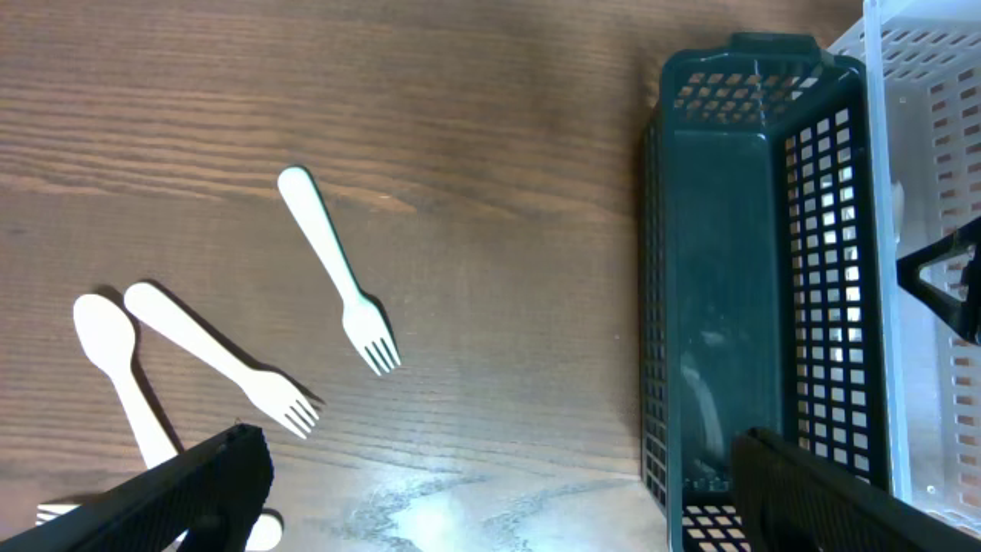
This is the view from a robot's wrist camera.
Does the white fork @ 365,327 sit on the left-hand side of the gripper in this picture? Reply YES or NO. YES.
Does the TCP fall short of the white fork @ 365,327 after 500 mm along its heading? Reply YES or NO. NO.
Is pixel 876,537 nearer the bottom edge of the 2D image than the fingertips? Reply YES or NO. YES.
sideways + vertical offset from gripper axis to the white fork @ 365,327 Left 89 mm and down 110 mm.
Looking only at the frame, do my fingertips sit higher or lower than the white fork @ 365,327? Lower.
